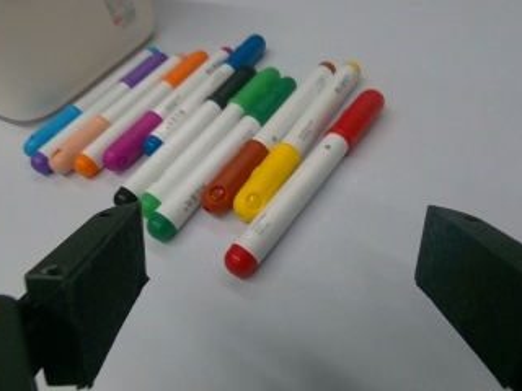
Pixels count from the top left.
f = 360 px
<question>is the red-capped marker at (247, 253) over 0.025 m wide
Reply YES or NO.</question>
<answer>NO</answer>
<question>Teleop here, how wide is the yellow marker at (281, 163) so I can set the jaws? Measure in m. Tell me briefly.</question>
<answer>I'd put it at 0.015 m.</answer>
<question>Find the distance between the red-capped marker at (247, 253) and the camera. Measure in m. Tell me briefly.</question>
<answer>It's roughly 0.156 m from the lens.</answer>
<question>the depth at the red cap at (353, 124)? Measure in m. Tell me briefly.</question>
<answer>Around 0.196 m.</answer>
